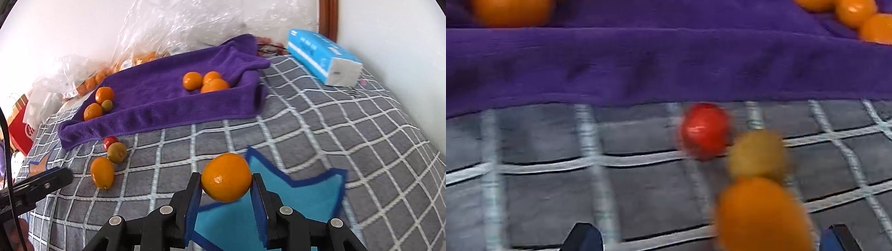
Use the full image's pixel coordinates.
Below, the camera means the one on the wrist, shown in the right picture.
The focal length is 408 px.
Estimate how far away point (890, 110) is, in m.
0.245
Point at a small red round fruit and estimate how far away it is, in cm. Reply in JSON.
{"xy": [705, 130], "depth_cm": 16.9}
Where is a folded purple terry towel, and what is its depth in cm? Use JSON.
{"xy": [667, 38], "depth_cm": 17.1}
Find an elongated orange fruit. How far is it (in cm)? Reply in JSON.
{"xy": [764, 228], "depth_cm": 13.9}
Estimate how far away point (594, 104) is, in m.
0.177
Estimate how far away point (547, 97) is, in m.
0.167
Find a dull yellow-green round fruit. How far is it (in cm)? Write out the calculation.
Position in the image: (757, 155)
Opposite edges: (727, 154), (787, 156)
Apparent size = √((787 − 727)² + (156 − 154)²) = 60 px
True size ≈ 2.5 cm
Depth = focal length × true size / apparent size = 408 × 2.5 / 60 = 17.0 cm
